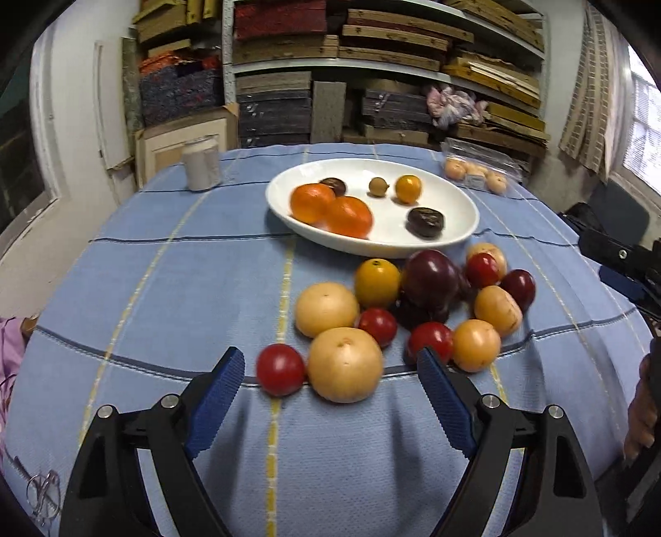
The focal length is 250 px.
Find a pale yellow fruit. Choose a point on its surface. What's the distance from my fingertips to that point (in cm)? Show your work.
Where the fingertips would meet: pixel (331, 347), depth: about 13.1 cm
Pale yellow fruit: pixel (345, 364), depth: about 12.8 cm
Forward = object depth - fingertip depth = 12.8 - 13.1 = -0.3 cm
Right of the fingertips: about 0.7 cm
Down from the fingertips: about 0.9 cm
Straight-line distance = sqrt(forward^2 + right^2 + down^2) = sqrt((-0.3)^2 + 0.7^2 + 0.9^2) = 1.2 cm
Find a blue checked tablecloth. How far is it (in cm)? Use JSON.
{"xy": [165, 289], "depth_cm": 20.6}
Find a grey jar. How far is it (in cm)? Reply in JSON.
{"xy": [201, 165], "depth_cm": 34.0}
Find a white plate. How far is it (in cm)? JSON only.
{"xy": [450, 198], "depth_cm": 31.3}
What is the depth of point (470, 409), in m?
0.07
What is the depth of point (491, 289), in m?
0.17
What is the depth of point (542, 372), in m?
0.15
